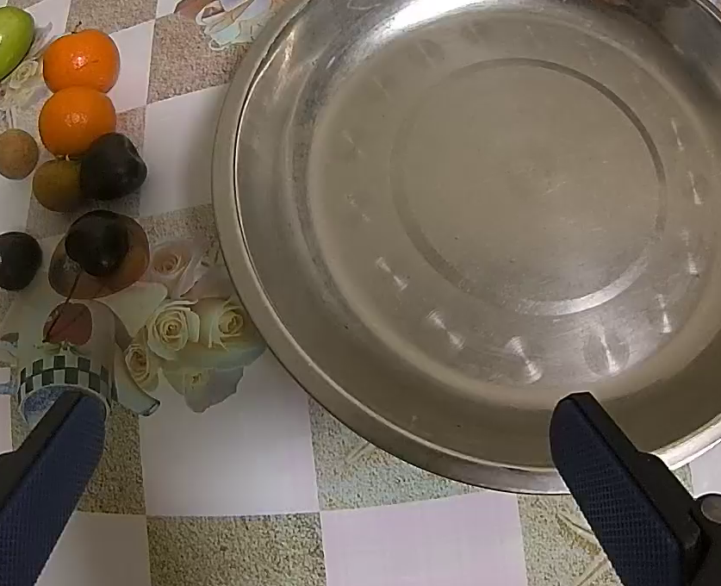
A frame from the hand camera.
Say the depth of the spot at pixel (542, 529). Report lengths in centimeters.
15.6 cm

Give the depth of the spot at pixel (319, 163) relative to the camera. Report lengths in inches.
7.8 in

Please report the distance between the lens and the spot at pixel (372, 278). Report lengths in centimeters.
18.7 cm

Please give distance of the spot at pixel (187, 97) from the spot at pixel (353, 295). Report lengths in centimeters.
12.4 cm

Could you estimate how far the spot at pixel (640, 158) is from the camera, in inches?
7.4 in

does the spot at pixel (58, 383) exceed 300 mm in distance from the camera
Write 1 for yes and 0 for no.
0

